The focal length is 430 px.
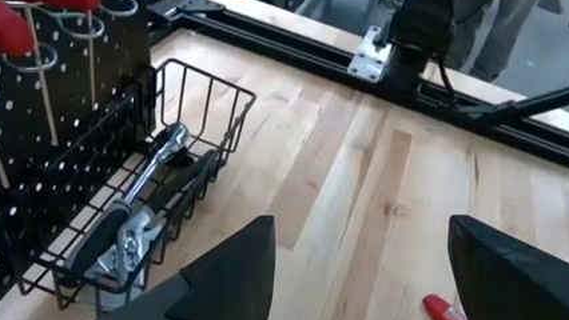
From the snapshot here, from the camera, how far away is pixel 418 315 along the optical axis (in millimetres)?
403

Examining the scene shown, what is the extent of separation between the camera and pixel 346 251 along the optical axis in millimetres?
446

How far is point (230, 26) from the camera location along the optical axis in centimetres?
75.4

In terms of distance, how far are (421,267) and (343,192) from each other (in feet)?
0.404

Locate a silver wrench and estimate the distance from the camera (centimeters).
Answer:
(139, 180), 42.6 centimeters

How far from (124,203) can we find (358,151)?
29.9 centimetres

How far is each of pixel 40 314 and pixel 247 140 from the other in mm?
282

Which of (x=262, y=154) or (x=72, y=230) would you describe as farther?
(x=262, y=154)

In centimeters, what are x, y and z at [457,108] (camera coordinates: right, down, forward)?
(26.7, -7.9, 64.3)

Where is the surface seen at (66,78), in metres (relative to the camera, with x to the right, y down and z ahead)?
(-0.159, -0.060, 0.333)

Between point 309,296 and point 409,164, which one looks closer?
point 309,296

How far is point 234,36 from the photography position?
2.319ft

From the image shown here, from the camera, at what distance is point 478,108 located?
64.0 cm

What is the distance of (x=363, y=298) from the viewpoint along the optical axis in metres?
0.409

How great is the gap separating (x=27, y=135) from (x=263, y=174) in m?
0.250

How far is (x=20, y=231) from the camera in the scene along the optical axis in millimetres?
339

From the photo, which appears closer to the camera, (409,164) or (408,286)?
(408,286)

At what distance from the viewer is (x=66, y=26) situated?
0.313 meters
